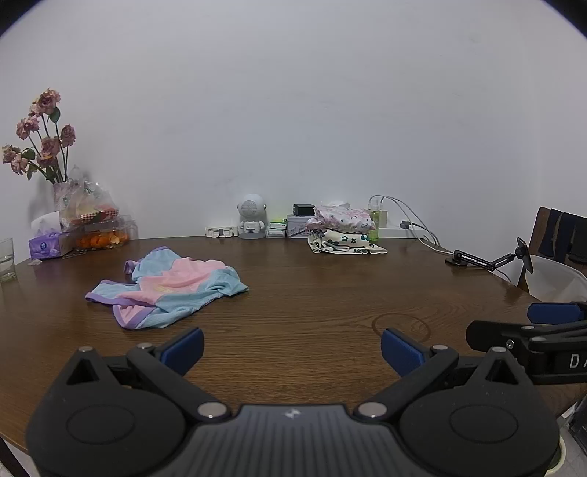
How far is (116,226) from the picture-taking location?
0.738 meters

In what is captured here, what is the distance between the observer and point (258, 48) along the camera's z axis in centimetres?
66.7

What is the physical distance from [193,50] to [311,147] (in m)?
0.537

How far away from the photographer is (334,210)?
2.156 feet

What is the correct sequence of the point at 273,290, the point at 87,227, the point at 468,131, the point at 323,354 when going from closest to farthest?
1. the point at 323,354
2. the point at 273,290
3. the point at 87,227
4. the point at 468,131

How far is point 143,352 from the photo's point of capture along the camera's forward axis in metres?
0.085

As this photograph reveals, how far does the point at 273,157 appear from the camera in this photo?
79.4 centimetres

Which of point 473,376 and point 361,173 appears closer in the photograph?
point 473,376

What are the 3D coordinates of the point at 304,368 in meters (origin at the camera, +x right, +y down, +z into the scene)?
(0.010, 0.101, 0.254)

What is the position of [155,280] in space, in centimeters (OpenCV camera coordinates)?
(-23.2, 2.4, 41.6)

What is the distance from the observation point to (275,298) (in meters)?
0.410

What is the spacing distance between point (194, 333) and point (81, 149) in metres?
1.046

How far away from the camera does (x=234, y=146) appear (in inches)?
30.52

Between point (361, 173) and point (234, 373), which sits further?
point (361, 173)

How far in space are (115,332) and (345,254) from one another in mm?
507

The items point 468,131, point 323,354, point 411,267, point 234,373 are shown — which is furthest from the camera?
point 468,131

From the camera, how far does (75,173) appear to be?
678 mm

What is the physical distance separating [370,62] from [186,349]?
0.964 m

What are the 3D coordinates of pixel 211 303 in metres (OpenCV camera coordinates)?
(-0.123, 0.056, 0.390)

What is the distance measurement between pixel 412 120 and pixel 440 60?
0.313 m

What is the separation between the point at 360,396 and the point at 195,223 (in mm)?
774

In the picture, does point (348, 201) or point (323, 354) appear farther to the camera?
point (348, 201)

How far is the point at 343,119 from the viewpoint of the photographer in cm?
76.3
